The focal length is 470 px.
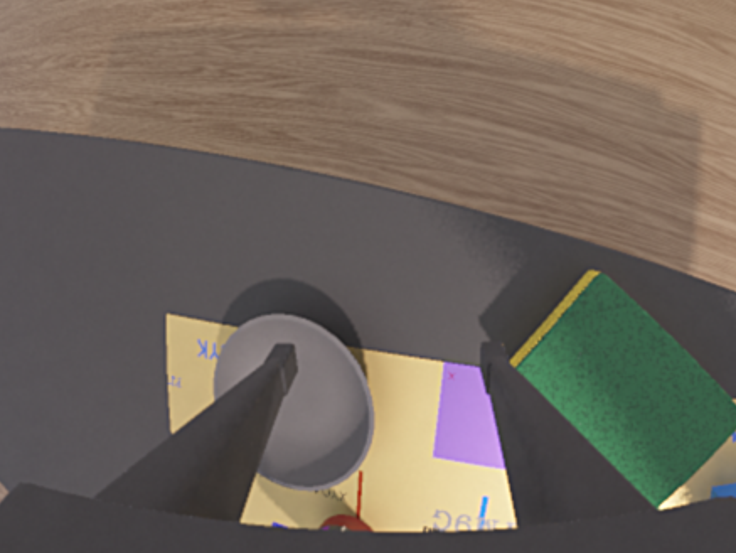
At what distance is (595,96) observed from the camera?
2.924ft

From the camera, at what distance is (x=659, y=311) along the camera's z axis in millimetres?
223

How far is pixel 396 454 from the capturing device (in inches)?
11.02

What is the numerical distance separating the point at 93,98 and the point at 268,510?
166.8cm

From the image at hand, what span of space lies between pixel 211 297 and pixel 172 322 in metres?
0.045

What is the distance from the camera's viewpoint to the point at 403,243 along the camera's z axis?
272 millimetres

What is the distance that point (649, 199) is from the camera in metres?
0.865

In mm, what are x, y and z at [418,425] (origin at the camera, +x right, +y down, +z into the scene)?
(30, 91, 274)

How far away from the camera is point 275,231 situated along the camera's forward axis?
301 mm

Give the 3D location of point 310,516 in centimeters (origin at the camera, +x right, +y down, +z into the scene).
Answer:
(-4.5, 17.3, 30.6)

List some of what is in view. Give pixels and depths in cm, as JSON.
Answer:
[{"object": "bowl", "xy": [314, 407], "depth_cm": 29.3}, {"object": "sponge", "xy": [629, 386], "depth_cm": 19.5}]

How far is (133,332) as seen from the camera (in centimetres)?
35.5

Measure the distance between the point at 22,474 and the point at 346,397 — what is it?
1.720 feet

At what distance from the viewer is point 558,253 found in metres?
0.242
